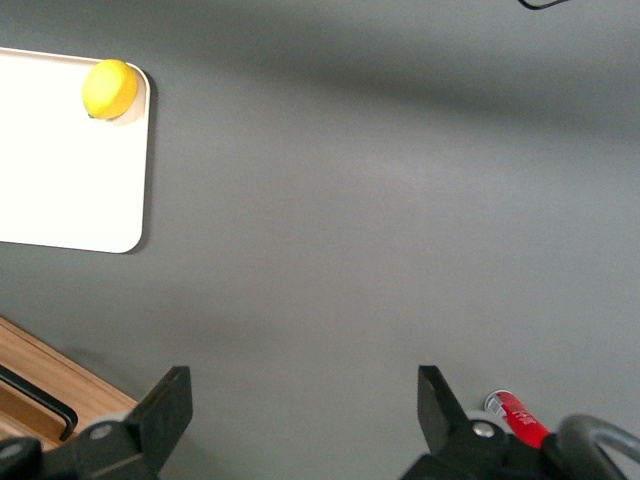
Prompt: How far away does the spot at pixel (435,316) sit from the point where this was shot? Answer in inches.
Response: 23.3 in

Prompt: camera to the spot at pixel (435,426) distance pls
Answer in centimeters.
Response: 11.0 cm

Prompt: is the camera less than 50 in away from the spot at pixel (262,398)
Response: Yes

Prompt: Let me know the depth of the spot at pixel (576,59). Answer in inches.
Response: 22.1 in

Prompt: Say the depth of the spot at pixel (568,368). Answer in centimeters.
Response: 60.9 cm

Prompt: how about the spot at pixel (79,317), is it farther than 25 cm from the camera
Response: Yes

